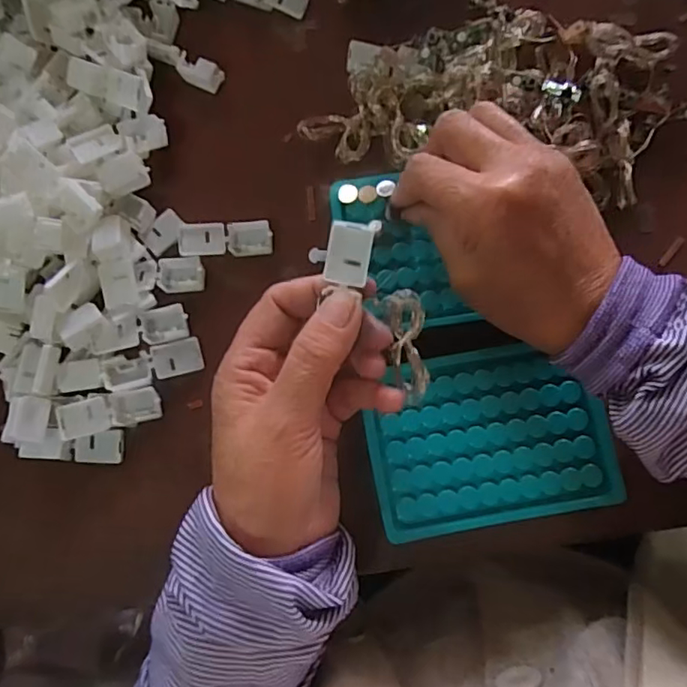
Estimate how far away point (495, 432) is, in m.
0.31
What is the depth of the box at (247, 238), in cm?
34.3
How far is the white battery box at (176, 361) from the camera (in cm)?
33.0
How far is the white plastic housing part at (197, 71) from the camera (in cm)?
35.7
